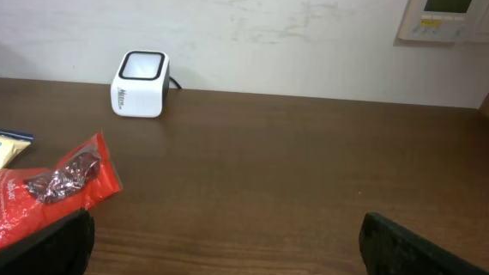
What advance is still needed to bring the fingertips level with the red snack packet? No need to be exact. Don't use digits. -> fourteen centimetres
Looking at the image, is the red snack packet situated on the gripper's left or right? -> left
